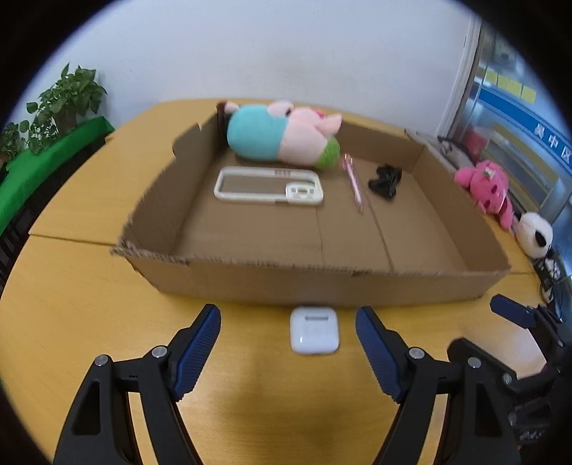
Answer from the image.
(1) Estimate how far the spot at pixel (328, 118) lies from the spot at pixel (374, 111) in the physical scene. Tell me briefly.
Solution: Best guess: 68.9 cm.
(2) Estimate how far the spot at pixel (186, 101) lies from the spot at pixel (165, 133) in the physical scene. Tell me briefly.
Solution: Best guess: 39.4 cm.
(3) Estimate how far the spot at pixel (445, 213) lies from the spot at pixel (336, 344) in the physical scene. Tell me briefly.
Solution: Best guess: 35.1 cm.
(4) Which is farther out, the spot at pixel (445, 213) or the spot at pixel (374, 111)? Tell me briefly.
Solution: The spot at pixel (374, 111), it's more distant.
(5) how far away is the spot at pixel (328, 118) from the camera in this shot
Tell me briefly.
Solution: Around 30.1 cm.
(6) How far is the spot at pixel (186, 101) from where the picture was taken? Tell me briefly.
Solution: Depth: 68.7 cm.
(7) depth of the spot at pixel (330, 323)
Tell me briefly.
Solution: Close to 18.6 cm.
